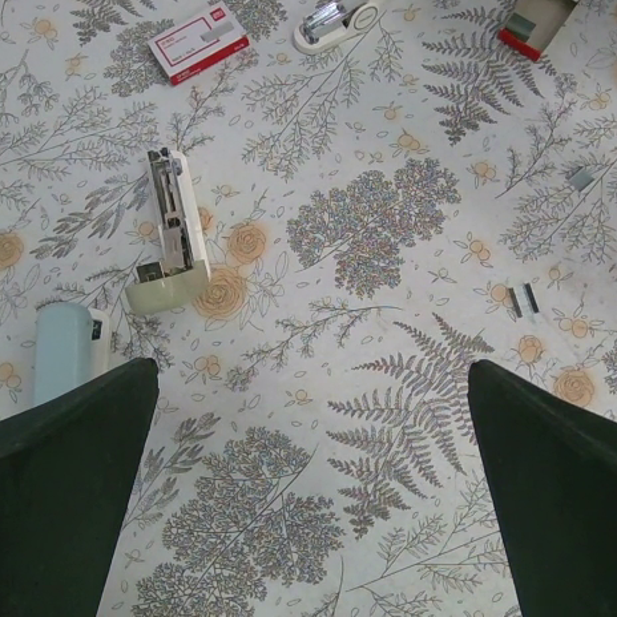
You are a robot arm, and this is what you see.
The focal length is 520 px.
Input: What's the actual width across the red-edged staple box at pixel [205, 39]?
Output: approximately 39 mm
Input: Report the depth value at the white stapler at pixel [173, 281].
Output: approximately 285 mm
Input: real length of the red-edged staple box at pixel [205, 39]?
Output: approximately 67 mm
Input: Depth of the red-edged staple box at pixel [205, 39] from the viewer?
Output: approximately 390 mm
